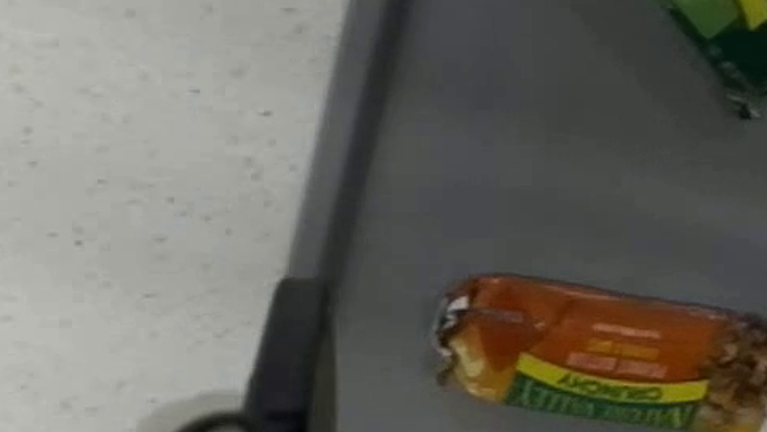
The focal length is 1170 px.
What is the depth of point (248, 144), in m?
0.38
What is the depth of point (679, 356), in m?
0.39
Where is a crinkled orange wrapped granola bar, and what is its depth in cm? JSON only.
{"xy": [609, 357], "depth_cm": 38.8}
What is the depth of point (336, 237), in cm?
38.1
